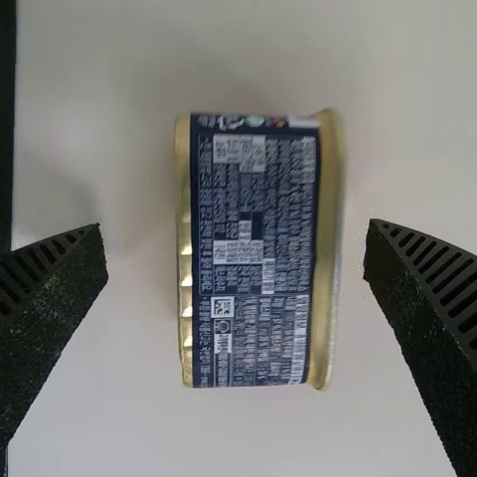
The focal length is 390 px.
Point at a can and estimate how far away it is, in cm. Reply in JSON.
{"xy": [259, 178], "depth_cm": 11.6}
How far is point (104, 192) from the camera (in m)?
0.161
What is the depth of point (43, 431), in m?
0.180
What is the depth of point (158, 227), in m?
0.169
